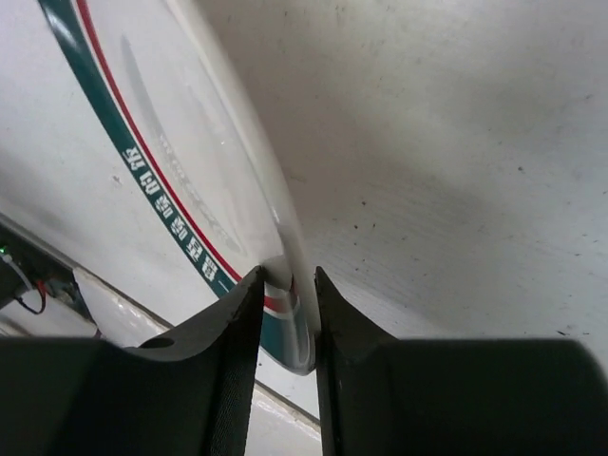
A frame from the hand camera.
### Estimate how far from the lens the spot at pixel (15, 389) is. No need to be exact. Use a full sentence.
The estimated depth of the spot at pixel (15, 389) from the camera is 3 centimetres.

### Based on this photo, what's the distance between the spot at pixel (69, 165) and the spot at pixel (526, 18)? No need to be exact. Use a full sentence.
The distance from the spot at pixel (69, 165) to the spot at pixel (526, 18) is 27 centimetres.

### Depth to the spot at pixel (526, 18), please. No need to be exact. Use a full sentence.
The range from the camera to the spot at pixel (526, 18) is 9 centimetres.

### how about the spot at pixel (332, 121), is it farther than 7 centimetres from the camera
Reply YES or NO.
YES

